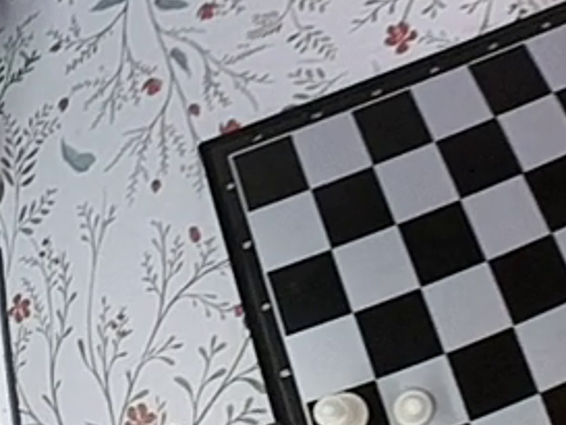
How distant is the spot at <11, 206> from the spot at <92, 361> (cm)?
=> 11 centimetres
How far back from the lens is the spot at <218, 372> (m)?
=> 0.33 metres
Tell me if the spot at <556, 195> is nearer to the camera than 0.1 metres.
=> No
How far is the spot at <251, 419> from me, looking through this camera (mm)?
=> 320 millimetres
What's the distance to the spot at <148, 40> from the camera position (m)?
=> 0.41 metres
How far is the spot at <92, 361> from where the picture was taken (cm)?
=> 34 centimetres
